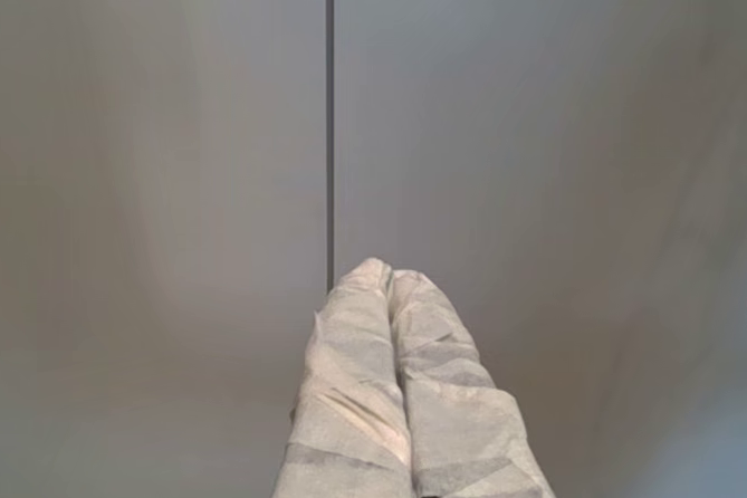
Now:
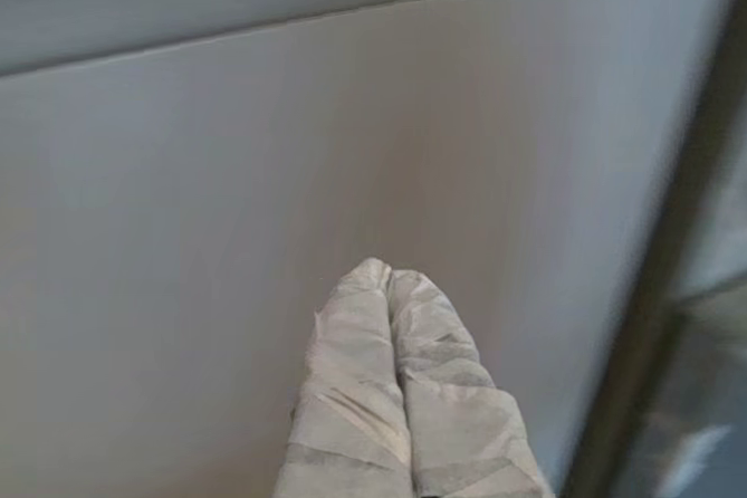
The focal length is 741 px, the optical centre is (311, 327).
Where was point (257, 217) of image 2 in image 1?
[646, 122]
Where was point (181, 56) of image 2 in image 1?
out of view
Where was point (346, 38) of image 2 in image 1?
out of view
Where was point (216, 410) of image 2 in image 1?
[546, 291]
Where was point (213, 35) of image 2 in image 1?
out of view
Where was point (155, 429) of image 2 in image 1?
[495, 291]
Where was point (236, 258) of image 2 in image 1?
[616, 155]
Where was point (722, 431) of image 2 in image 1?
out of view
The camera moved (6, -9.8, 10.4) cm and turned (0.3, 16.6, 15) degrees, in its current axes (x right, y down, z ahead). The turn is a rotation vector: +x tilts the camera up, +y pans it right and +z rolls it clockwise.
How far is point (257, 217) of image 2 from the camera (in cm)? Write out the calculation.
Same point in image 1: (646, 122)
Lens distortion: small
Corrected for the turn = (646, 122) rotated by (-0.3, -16.6, -15) degrees = (356, 93)
Parallax in y = 93 - 217 = -124 px
Pixels from centre = 93 - 327 = -234 px
Depth = (focal length * move down - pixels from centre * move ahead) / parallax = (741 * (-9.8) - (-234) * 10.4) / (-124) = (-7261.8 - (-2433.6)) / (-124) = -4828.2 / (-124) = 38.9 cm
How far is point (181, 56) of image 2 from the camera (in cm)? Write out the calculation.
Same point in image 1: out of view, so can't triangulate
Depth: about 31.6 cm
